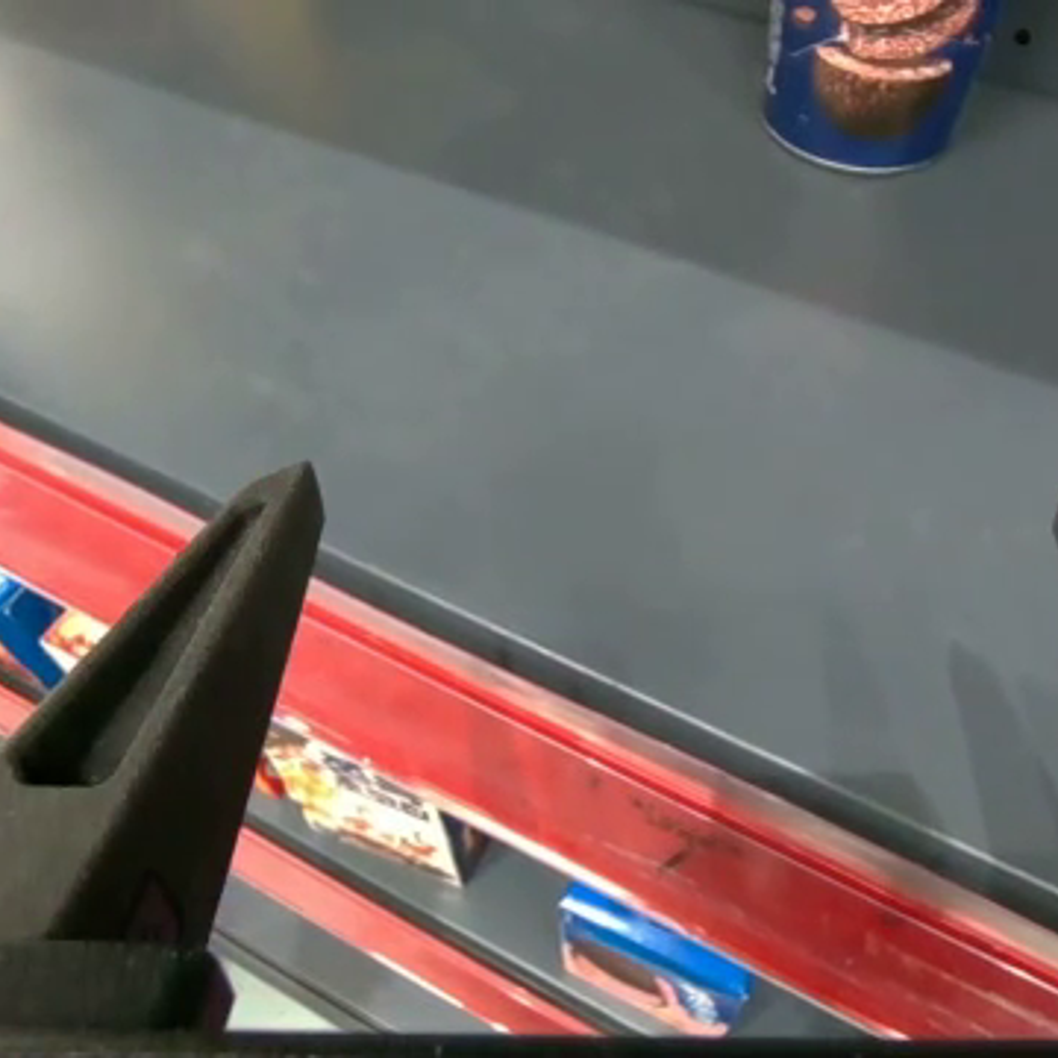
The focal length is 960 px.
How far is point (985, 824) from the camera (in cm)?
21.4
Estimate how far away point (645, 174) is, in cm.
35.3
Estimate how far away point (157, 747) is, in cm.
8.0
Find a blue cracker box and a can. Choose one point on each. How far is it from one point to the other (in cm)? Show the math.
Blue cracker box: at (627, 953), depth ~ 49.6 cm
Can: at (871, 77), depth ~ 32.5 cm
Gap in the image plane ~ 38.4 cm
Depth gap = 49.6 - 32.5 = 17.1 cm
Total distance = sqrt(gap in the image plane**2 + depth gap**2) = sqrt(38.4**2 + 17.1**2) = 42.0 cm
